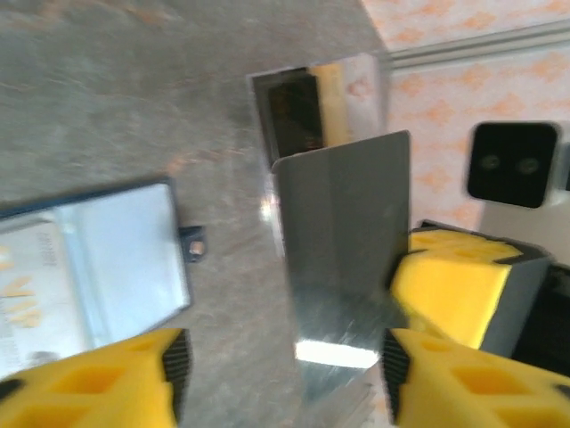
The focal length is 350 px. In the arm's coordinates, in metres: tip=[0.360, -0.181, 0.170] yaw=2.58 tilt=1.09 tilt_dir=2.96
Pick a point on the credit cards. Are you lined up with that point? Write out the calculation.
Credit cards: at (347, 241)
Spot straight below the gripper: (20, 272)
Gap right in the picture ~ 0.026 m
Gap up in the picture ~ 0.024 m
Picture right, in the arm's axes = (cos(yaw), sin(yaw)) = (cos(2.58), sin(2.58)) = (-0.846, 0.533)
Picture up, in the arm's axes = (-sin(yaw), cos(yaw)) = (-0.533, -0.846)
Move = gap right * picture right + gap up * picture up = 0.026 * (-0.846, 0.533) + 0.024 * (-0.533, -0.846) = (-0.035, -0.006) m
Goal = tip + move = (0.360, -0.181) + (-0.035, -0.006) = (0.325, -0.187) m
Distance to move = sqrt((-0.035)**2 + (-0.006)**2) = 0.036 m
Lined up (within 0.02 m)? 0.036 >= 0.02, so no
